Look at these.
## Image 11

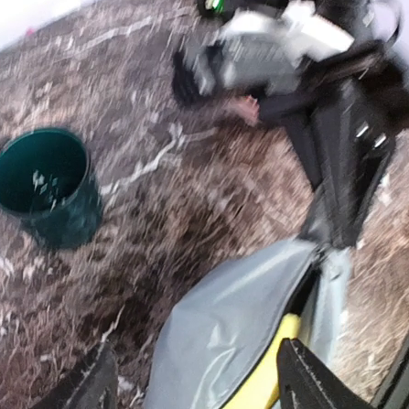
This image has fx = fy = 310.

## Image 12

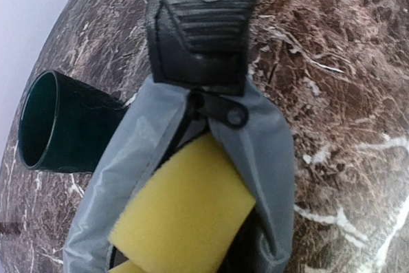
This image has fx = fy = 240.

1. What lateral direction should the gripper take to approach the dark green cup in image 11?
left
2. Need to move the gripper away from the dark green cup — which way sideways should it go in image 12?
right
